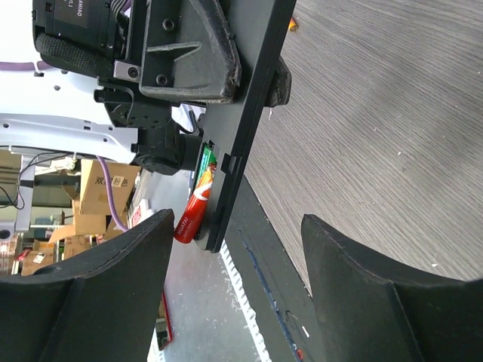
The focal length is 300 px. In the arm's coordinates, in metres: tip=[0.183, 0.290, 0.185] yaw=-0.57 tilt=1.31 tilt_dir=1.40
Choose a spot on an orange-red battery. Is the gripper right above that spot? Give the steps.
Orange-red battery: at (190, 222)
Going straight down, the gripper lands at: (237, 216)
Error right in the picture: about -0.008 m
Error up in the picture: about -0.004 m
Picture right, in the arm's axes = (cos(yaw), sin(yaw)) = (cos(-0.57), sin(-0.57)) = (0.842, -0.540)
Picture up, in the arm's axes = (-sin(yaw), cos(yaw)) = (0.540, 0.842)
Move = error right * picture right + error up * picture up = -0.008 * (0.842, -0.540) + (-0.004) * (0.540, 0.842) = (-0.009, 0.001) m
New position = tip + move = (0.183, 0.290) + (-0.009, 0.001) = (0.174, 0.291) m
Length of the move = sqrt((-0.009)^2 + 0.001^2) = 0.009 m
Lined up (within 0.02 m)? 0.009 < 0.02, so yes
